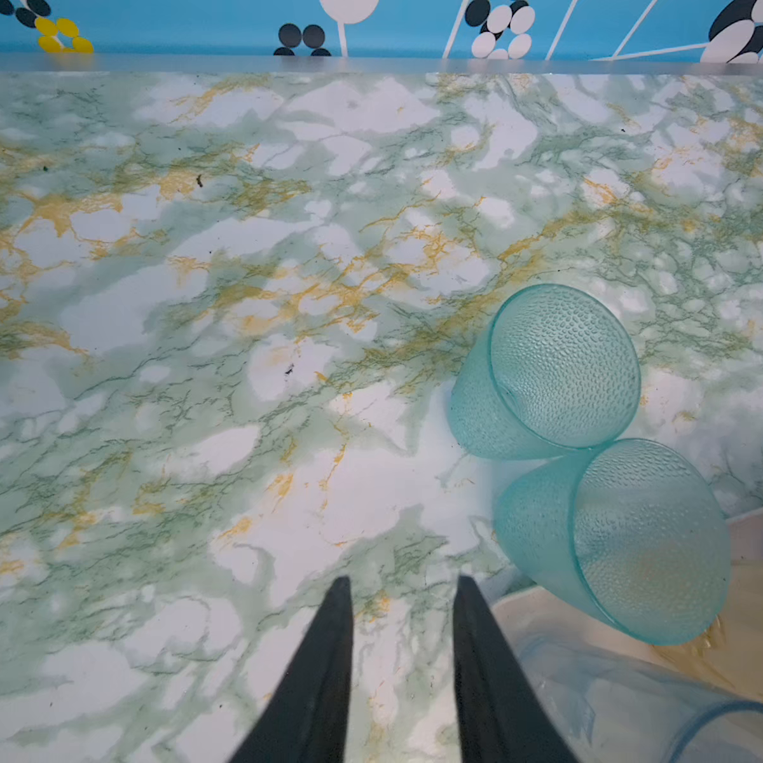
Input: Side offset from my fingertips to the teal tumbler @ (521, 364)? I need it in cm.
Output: 5.9 cm right
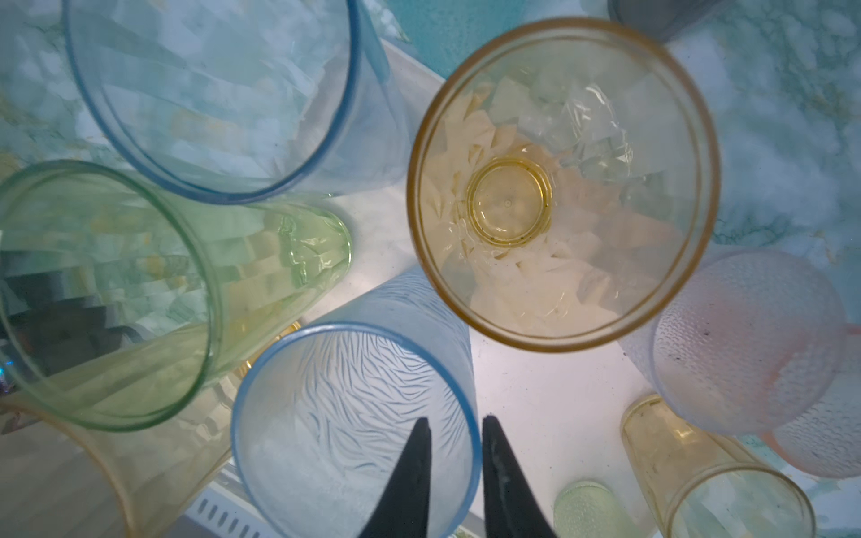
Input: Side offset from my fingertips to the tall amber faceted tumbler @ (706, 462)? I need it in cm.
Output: 13.8 cm right
